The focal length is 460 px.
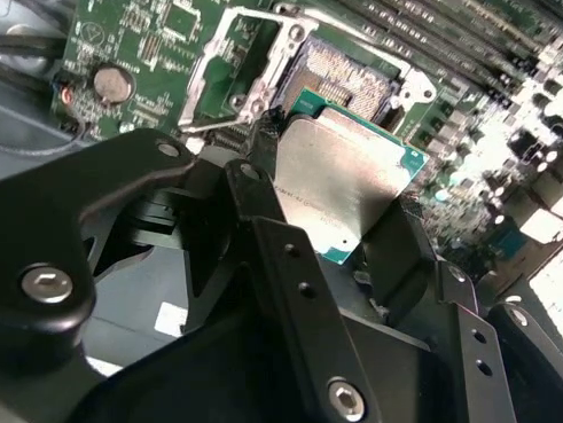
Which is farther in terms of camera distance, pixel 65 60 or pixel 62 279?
pixel 65 60

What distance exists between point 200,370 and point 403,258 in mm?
81

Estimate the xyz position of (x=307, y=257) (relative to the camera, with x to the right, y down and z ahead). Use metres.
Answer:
(0.005, 0.009, 0.088)

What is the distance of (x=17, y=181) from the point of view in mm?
79

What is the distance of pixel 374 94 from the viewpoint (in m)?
0.255

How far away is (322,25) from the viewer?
235mm

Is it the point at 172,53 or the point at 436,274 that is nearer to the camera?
the point at 436,274

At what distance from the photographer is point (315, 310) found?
7.6 centimetres

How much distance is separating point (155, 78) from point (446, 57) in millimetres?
163

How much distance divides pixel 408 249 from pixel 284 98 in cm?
15.1

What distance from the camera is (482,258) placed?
31.0 cm

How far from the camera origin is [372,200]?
5.93 inches

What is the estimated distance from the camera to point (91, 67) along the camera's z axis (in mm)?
256

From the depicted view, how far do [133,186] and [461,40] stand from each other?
0.692 ft

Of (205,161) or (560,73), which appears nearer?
(205,161)

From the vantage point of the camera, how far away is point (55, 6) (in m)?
0.252

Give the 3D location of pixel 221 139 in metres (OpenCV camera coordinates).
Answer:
(-0.035, -0.043, 0.273)

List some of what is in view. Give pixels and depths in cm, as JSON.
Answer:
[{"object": "cpu", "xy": [337, 187], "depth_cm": 14.8}]
